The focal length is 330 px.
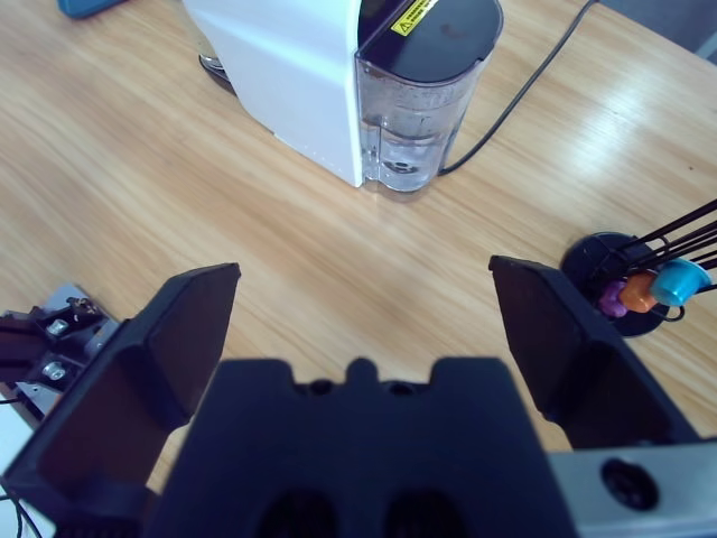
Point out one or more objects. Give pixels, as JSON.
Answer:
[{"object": "clear water tank", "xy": [419, 105]}]

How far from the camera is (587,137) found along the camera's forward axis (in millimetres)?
387

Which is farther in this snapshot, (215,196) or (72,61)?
(72,61)

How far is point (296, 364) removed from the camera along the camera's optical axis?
1.093ft

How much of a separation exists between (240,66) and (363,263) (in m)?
0.224

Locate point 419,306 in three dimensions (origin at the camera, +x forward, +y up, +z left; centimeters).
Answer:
(34.5, -2.4, -5.5)

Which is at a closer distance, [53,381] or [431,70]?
[431,70]

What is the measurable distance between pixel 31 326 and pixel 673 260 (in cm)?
54.1

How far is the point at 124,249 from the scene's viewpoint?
1.208ft

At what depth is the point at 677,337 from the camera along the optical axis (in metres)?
0.330

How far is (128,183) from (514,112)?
0.466m

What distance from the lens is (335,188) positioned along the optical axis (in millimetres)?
380

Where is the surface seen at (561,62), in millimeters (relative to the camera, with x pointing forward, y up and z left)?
(414, 279, -246)

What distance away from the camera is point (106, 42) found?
0.444m

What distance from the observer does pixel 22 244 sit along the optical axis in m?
0.373

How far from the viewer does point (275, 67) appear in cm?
27.7

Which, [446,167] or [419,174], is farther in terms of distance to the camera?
[446,167]

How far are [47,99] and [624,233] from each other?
0.731 metres
